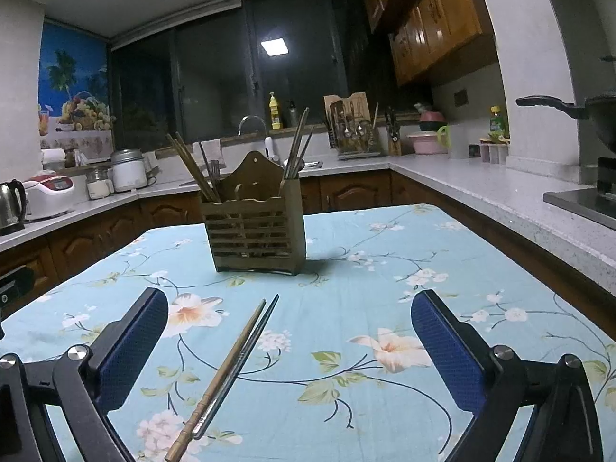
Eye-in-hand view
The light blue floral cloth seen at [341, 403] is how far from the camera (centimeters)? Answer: Roughly 17.8 cm from the viewpoint.
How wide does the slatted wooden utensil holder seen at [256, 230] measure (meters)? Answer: 0.158 m, roughly.
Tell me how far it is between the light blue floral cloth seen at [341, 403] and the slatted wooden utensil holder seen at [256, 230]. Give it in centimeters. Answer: 28.9 cm or so.
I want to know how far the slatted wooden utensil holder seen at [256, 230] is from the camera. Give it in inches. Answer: 17.0 in.
